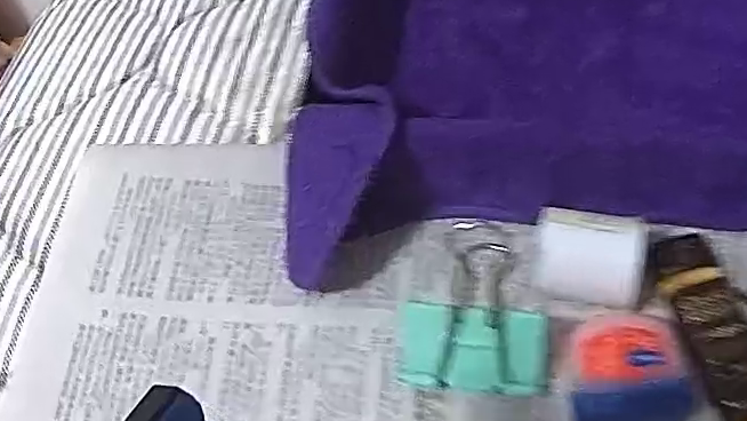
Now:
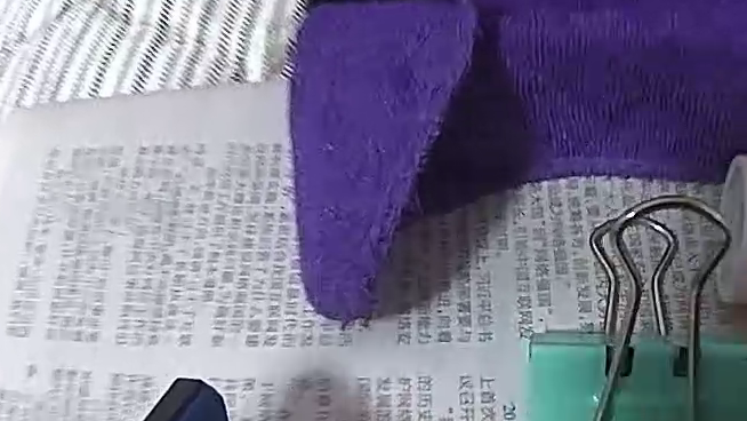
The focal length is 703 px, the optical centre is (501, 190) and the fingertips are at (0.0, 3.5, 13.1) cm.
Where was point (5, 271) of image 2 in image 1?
[88, 251]
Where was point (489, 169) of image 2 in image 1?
[405, 210]
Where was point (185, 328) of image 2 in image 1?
[210, 292]
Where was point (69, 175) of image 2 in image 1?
[135, 193]
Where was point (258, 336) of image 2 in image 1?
[256, 299]
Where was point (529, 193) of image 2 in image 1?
[429, 226]
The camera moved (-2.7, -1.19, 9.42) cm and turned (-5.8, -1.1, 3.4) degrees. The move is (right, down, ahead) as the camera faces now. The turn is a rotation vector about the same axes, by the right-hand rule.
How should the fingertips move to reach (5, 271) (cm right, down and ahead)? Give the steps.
In image 1: (88, 251)
Lens distortion: too large to triangulate
Depth: about 14.4 cm
Right of the camera: about -12.5 cm
Down from the camera: about 2.0 cm
From the fingertips = (right, down, depth) - fingertips = (-12.5, 2.0, 14.4) - (0.0, 3.5, 13.1) = (-12.5, -1.5, 1.3) cm
Between the fingers? no
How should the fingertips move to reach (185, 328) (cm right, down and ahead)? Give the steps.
In image 1: (210, 292)
Lens distortion: noticeable, but triangulation still works here
Corrected for the turn = (210, 292) rotated by (5.8, 1.1, -3.4) degrees = (233, 236)
Disparity in y = 236 - 328 = -92 px
Pixels from centre = 236 - 190 = 46 px
Depth = (focal length * move down - pixels from centre * move ahead) / disparity = (703 * (-1.19) - 46 * 9.42) / (-92) = (-836.57 - 433.32) / (-92) = -1269.89 / (-92) = 13.8 cm
Right of the camera: about -6.8 cm
Down from the camera: about 3.0 cm
From the fingertips = (right, down, depth) - fingertips = (-6.8, 3.0, 13.8) - (0.0, 3.5, 13.1) = (-6.8, -0.5, 0.7) cm
Between the fingers? no
